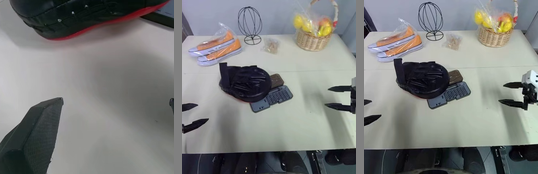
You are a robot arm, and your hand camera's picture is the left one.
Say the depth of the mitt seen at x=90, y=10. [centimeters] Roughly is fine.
The camera is 17 centimeters from the mitt seen at x=90, y=10.
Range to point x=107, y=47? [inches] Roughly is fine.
8 inches or so.
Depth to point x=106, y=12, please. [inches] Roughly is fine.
Roughly 7 inches.
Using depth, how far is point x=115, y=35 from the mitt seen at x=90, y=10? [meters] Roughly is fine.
Looks like 0.06 meters.
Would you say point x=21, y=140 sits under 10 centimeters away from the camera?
yes
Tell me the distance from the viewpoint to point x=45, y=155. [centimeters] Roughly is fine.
7 centimeters from the camera.
